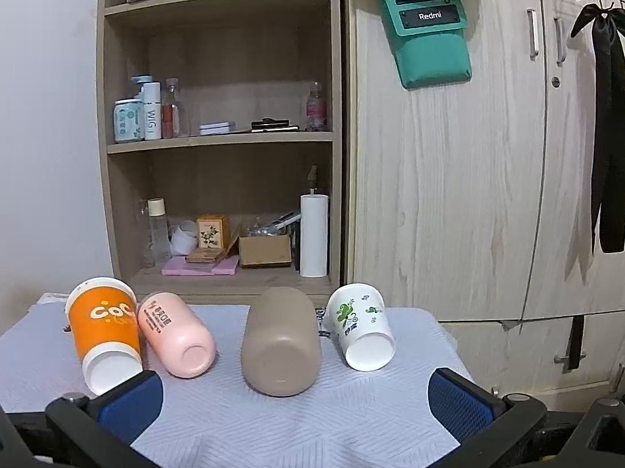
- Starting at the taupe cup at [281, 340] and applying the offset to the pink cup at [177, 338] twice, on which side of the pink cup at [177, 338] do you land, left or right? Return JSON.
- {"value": "left"}
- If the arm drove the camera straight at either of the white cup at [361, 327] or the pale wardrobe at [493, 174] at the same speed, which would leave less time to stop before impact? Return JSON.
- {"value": "the white cup"}
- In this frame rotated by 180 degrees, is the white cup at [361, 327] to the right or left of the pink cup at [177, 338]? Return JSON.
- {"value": "left"}
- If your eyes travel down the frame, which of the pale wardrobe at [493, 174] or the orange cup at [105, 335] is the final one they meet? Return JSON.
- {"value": "the orange cup"}
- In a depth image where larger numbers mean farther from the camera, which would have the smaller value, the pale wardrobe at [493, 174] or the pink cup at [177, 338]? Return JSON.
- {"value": "the pink cup"}
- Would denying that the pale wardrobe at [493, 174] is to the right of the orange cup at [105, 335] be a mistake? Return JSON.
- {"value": "yes"}
